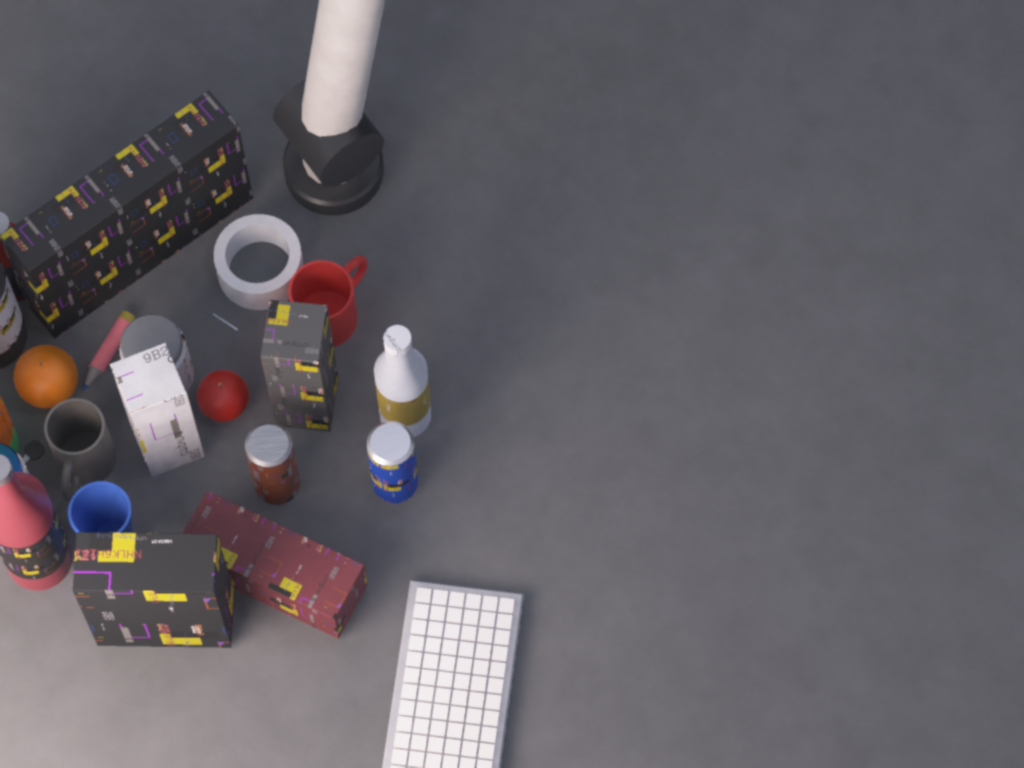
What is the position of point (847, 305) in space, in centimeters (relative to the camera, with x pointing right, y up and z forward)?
(39.7, 9.3, 357.4)

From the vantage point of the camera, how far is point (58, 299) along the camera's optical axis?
3489mm

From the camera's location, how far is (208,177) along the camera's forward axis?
11.496 feet

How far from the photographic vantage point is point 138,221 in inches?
136.63

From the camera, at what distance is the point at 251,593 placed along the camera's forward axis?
3.426 metres

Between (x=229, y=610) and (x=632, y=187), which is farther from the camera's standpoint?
(x=632, y=187)

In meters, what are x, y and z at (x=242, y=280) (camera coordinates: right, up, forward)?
(-0.316, 0.121, 3.539)

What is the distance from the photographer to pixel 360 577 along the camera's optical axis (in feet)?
11.117

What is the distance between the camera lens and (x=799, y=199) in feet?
11.898

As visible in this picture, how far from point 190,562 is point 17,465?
0.268m

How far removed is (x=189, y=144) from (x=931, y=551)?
3.175ft

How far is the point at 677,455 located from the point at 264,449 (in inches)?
19.22

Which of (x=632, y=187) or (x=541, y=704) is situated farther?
(x=632, y=187)

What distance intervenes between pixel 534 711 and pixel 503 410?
1.198 feet

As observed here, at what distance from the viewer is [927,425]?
138.44 inches

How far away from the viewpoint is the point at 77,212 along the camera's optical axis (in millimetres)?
3410
